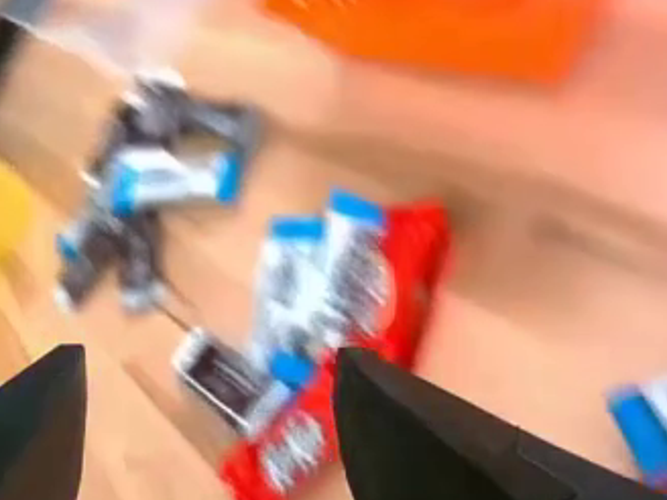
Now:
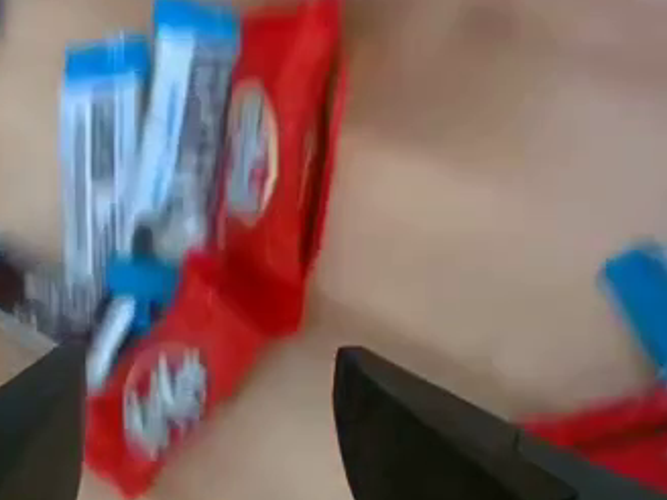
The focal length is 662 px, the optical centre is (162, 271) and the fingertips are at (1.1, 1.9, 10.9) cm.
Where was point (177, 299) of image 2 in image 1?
[313, 384]
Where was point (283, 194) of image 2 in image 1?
[394, 326]
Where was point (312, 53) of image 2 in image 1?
[420, 238]
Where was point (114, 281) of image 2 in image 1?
[276, 369]
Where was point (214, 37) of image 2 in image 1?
[363, 222]
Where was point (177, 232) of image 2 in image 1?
[321, 343]
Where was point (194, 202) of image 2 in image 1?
[334, 324]
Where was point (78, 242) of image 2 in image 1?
[256, 342]
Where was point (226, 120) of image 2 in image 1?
[362, 275]
